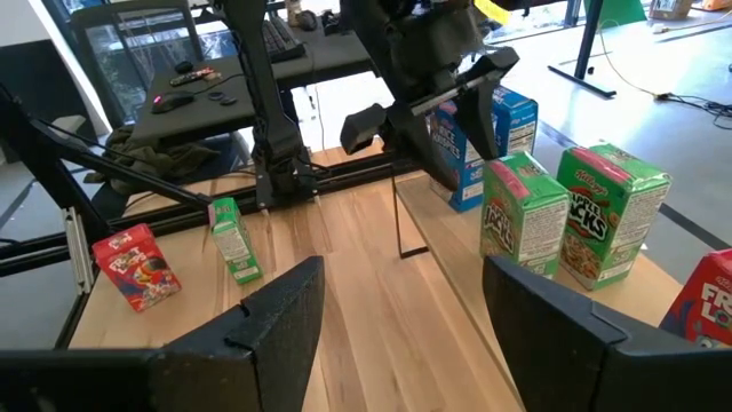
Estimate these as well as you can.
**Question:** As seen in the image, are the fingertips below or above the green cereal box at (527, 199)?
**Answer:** In the image, the fingertips are below the green cereal box at (527, 199).

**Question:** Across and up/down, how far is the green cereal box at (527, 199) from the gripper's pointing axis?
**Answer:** You'd move 10.7 cm right and 3.9 cm down.

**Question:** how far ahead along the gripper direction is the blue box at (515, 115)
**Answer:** I'd say 31.6 cm.

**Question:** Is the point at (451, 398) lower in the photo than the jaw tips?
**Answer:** Yes.

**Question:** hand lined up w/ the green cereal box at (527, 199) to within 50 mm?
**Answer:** no

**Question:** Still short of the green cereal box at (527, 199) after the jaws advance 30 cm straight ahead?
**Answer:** no

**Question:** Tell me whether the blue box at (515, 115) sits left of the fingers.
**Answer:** no

